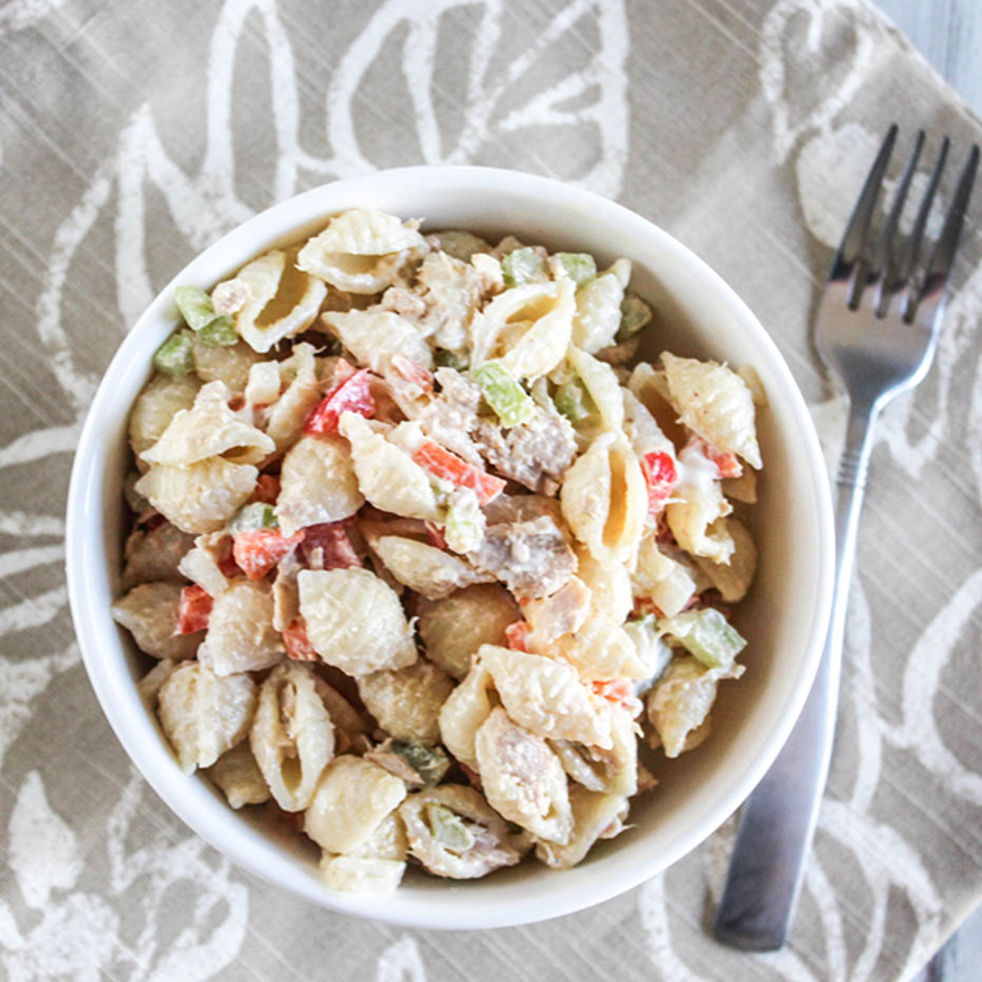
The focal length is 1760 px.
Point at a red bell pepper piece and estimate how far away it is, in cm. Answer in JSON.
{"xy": [458, 472], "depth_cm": 33.1}
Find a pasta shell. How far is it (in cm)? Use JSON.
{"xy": [291, 736], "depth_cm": 34.0}
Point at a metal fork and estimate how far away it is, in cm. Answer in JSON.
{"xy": [870, 375], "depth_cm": 41.8}
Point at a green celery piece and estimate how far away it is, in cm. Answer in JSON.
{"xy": [708, 637], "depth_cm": 35.9}
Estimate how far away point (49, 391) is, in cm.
40.6
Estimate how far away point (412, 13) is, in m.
0.41
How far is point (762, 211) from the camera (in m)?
0.42
